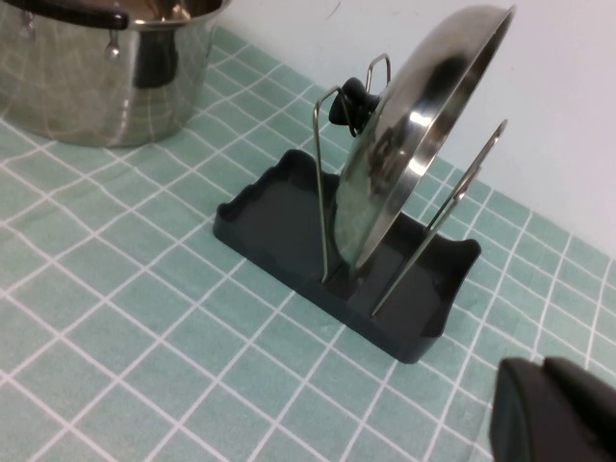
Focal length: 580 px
Query: Point to the rack.
Result: 280,217
Query: Work out how far the spot at pixel 85,243 is from the camera's viewpoint.
Result: 43.1 centimeters.
Query: Would you say the spot at pixel 324,434 lies more than 20 centimeters from where the camera is?
Result: Yes.
